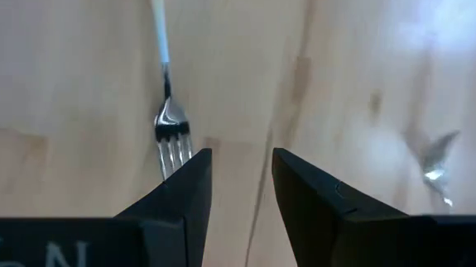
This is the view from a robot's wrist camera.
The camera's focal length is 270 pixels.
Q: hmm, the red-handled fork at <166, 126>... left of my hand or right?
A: left
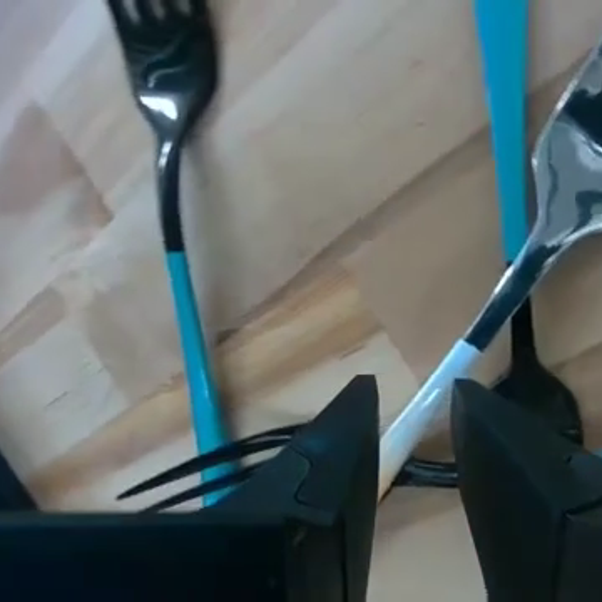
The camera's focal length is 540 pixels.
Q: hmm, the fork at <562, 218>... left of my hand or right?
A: right
